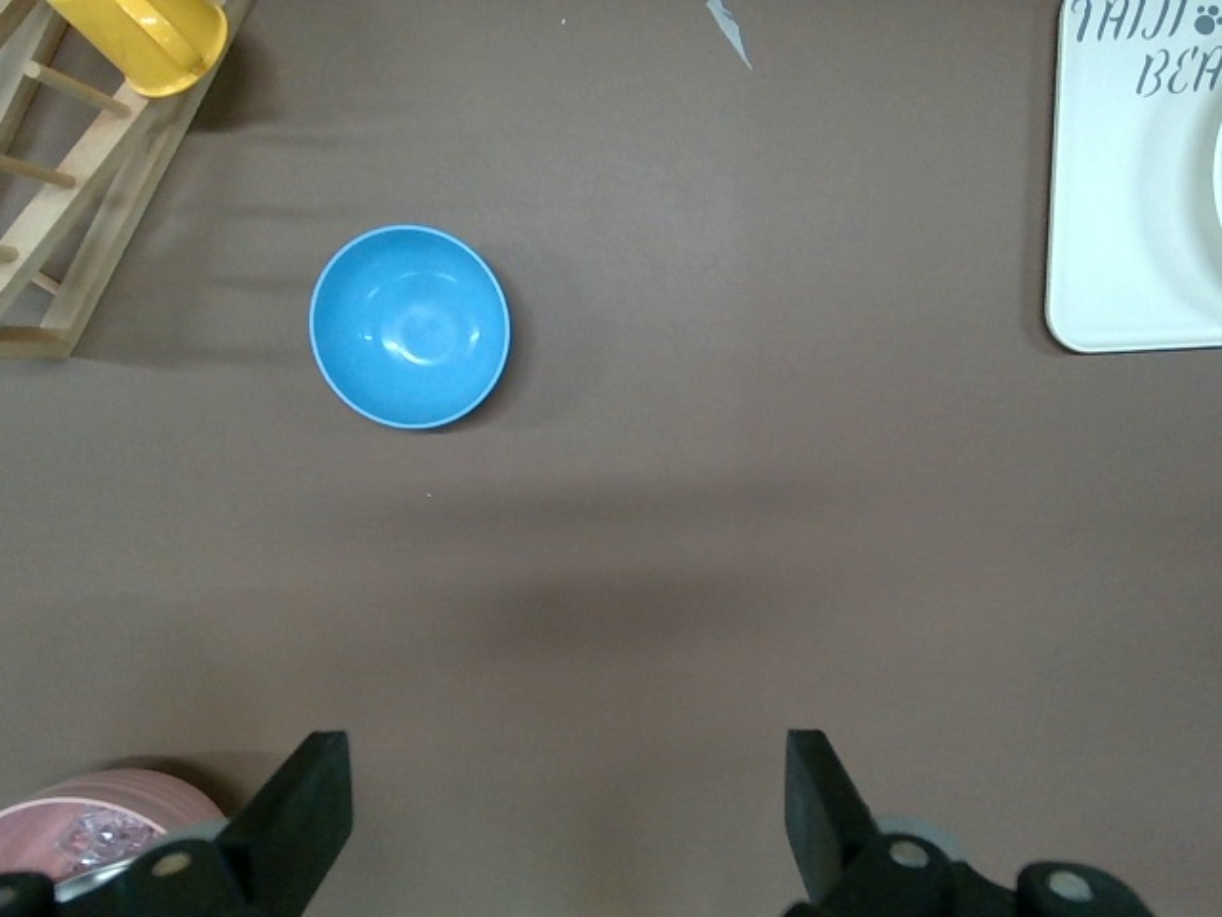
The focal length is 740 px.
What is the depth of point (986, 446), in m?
0.563
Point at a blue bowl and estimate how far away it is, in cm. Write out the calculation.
Position in the image: (409, 314)
Opposite edges: (409, 226), (409, 426)
Apparent size = 426 − 226 = 200 px
Real size ≈ 13.4 cm
Depth = focal length × real size / apparent size = 740 × 13.4 / 200 = 49.6 cm
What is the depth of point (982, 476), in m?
0.567
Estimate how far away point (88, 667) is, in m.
0.584
